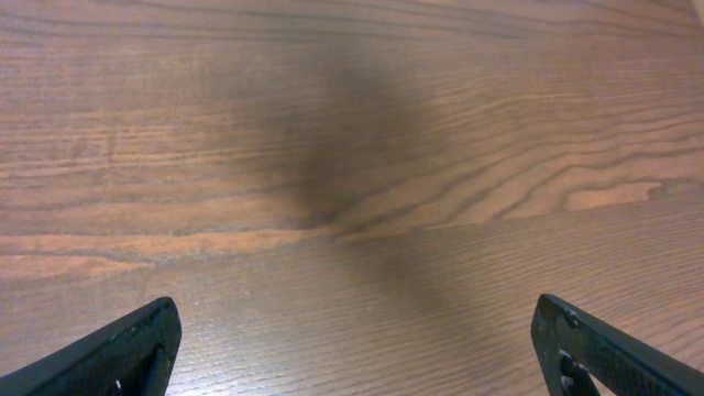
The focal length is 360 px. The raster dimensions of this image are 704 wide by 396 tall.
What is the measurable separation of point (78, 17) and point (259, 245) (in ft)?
0.808

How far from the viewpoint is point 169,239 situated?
26.7cm

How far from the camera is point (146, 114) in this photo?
0.939ft

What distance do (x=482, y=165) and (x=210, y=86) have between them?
25.2cm

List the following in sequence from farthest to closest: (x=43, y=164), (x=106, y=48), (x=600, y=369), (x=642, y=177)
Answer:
(x=642, y=177), (x=106, y=48), (x=43, y=164), (x=600, y=369)

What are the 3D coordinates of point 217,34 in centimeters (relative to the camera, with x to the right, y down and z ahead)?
(-11.7, -14.4, 31.6)

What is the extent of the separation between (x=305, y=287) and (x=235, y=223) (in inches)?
2.88

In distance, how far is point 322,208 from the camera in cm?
29.4

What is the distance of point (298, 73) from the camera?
32.1 centimetres

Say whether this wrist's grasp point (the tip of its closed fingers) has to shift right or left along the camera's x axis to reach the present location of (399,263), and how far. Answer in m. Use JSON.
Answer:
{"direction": "right", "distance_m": 0.042}

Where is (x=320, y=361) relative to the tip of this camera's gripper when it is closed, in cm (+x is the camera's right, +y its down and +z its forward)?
(-2.1, 8.8, 17.0)

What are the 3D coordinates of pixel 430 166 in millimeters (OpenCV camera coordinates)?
(74, -27, 322)

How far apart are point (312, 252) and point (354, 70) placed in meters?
0.172

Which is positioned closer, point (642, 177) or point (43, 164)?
point (43, 164)

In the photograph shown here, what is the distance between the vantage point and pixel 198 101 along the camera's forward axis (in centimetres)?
29.7

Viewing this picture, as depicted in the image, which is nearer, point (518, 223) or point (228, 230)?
point (228, 230)

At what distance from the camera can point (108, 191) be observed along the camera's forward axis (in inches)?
10.50

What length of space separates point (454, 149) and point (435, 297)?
0.135m

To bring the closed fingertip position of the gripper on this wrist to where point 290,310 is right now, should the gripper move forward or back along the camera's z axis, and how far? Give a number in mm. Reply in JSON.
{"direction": "forward", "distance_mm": 175}

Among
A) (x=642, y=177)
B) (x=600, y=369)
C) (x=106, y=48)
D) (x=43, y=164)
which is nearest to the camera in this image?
(x=600, y=369)

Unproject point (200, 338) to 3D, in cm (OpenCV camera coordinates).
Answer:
(-10.6, 10.2, 25.4)

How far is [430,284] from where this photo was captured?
29.5 centimetres

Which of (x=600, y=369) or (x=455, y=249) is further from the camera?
(x=455, y=249)

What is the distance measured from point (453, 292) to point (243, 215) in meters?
0.183

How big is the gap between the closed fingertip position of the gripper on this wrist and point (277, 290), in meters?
0.189

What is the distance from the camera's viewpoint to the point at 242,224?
27.9 centimetres

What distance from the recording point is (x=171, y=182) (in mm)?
277
